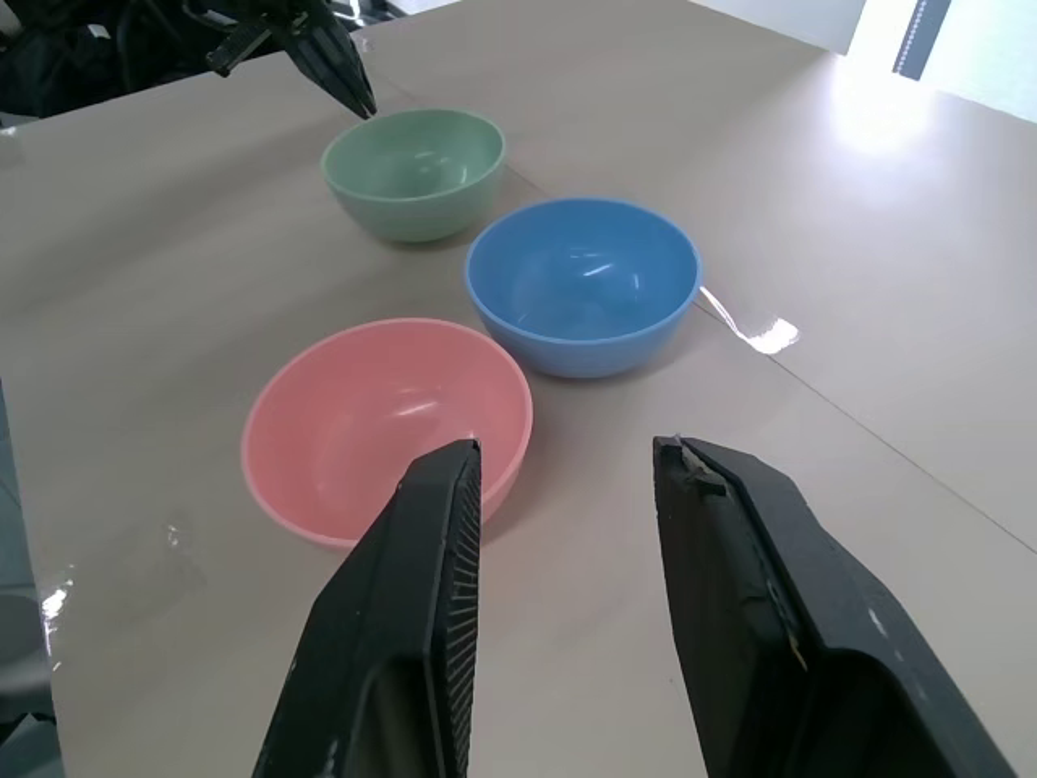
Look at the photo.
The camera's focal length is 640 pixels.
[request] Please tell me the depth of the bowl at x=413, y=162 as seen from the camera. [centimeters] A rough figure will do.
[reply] 50
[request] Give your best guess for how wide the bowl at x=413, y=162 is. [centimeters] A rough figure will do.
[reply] 12
